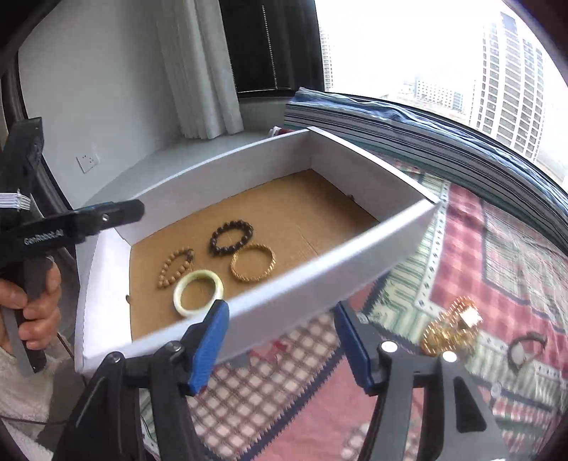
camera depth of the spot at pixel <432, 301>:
0.241 m.
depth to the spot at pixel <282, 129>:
0.596 m.
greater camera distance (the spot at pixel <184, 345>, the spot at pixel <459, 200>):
The spot at pixel <459, 200>.
